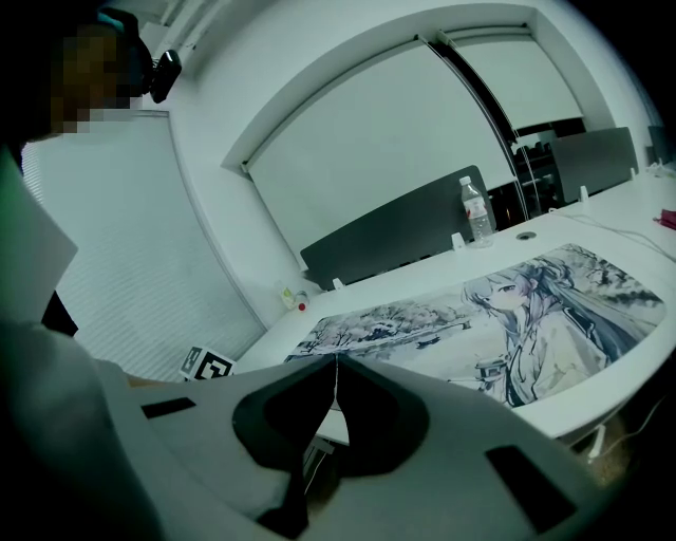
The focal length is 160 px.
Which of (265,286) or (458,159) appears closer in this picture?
(458,159)

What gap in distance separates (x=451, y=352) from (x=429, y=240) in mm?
436

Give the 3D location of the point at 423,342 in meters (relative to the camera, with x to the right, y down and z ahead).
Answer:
(0.152, 0.129, 0.257)

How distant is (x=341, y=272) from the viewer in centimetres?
73.0

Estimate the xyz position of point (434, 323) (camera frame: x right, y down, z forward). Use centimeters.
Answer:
(18.9, 10.3, 28.2)

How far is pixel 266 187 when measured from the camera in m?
0.885

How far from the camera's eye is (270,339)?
0.611 m

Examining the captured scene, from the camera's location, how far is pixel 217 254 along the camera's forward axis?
679 millimetres

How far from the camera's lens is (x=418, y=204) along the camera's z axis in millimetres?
498

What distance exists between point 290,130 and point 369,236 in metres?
0.754

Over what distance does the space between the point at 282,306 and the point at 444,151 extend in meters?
1.113

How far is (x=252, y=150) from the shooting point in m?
0.809

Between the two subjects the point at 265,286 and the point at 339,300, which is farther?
the point at 265,286

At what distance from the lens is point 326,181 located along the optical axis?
75.3 cm

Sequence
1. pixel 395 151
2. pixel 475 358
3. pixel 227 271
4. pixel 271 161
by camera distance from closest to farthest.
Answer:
1. pixel 475 358
2. pixel 395 151
3. pixel 227 271
4. pixel 271 161

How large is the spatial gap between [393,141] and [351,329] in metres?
0.783

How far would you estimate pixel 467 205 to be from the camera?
38.9 centimetres

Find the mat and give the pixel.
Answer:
[507, 318]
